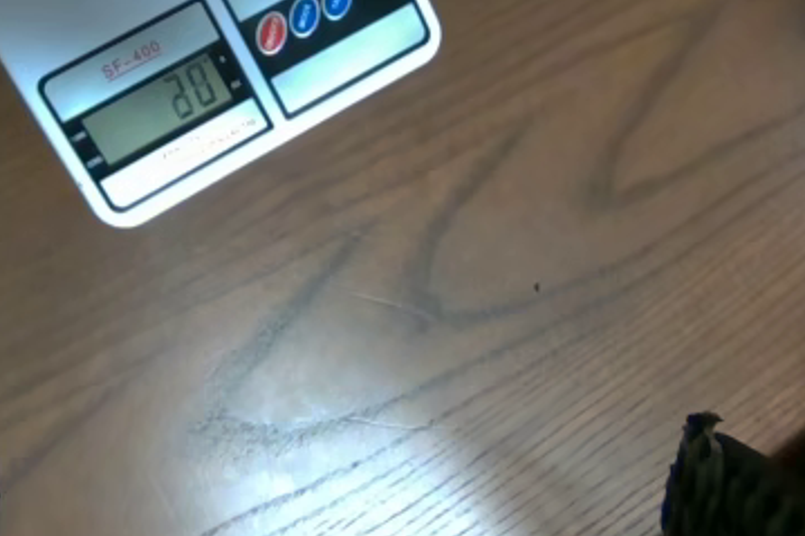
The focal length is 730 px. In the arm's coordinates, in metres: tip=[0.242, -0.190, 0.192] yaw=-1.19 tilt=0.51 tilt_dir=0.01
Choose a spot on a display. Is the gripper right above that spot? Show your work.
Display: at (187, 93)
Going straight down, the gripper lands at: (230, 307)
Offset right in the picture ~ -0.019 m
Offset up in the picture ~ 0.082 m
Picture right, in the arm's axes = (cos(yaw), sin(yaw)) = (cos(-1.19), sin(-1.19)) = (0.372, -0.928)
Picture up, in the arm's axes = (-sin(yaw), cos(yaw)) = (0.928, 0.372)
Move = offset right * picture right + offset up * picture up = -0.019 * (0.372, -0.928) + 0.082 * (0.928, 0.372) = (0.069, 0.048) m
Goal = tip + move = (0.242, -0.190) + (0.069, 0.048) = (0.311, -0.142) m
Length of the move = sqrt(0.069**2 + 0.048**2) = 0.084 m
Lined up (within 0.02 m)? 0.084 >= 0.02, so no
